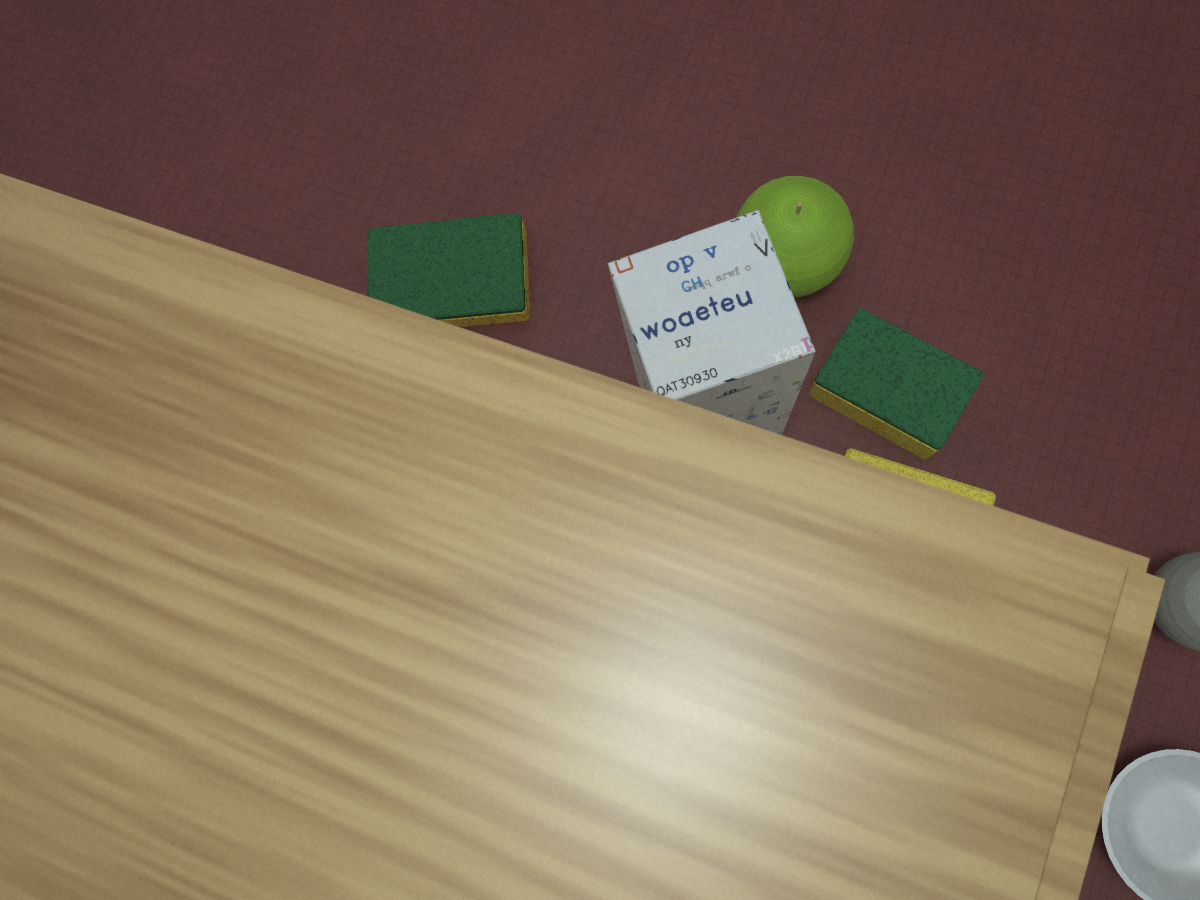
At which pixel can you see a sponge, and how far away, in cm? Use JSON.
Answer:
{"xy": [453, 269], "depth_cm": 61.3}

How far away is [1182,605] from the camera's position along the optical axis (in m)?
0.499

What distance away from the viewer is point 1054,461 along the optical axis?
56.7cm

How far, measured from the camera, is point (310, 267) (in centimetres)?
65.3

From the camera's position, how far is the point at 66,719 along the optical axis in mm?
219

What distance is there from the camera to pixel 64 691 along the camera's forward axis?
8.69 inches

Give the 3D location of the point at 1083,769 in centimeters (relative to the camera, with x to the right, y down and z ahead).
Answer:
(10.4, 6.8, 19.1)

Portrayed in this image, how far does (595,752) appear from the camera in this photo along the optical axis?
0.668 feet

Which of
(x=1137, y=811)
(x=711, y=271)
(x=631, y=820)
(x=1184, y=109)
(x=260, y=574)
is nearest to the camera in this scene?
(x=631, y=820)

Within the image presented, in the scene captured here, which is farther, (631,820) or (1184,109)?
(1184,109)

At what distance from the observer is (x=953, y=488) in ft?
1.793

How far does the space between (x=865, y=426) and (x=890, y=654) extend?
401 millimetres

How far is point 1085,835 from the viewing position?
18.9 centimetres

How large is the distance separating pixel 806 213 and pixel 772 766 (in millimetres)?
416

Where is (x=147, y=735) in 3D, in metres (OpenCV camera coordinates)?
(-0.110, 0.069, 0.216)

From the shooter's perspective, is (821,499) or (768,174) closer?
(821,499)

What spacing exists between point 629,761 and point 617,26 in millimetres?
602

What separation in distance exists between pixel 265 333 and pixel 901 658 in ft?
0.580
